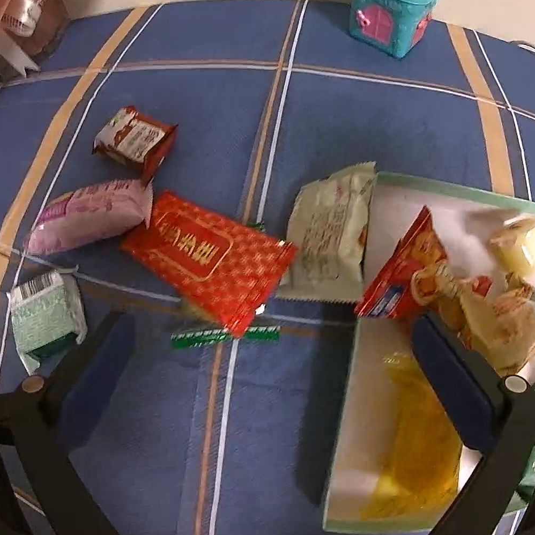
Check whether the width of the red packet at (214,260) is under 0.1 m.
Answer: Yes.
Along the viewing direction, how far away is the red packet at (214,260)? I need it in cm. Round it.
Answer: 19
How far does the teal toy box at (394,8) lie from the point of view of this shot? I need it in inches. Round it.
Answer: 10
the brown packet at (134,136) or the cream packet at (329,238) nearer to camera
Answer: cream packet
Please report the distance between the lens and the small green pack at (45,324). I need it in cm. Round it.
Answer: 18
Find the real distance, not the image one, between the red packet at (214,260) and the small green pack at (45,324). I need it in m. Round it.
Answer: 0.14
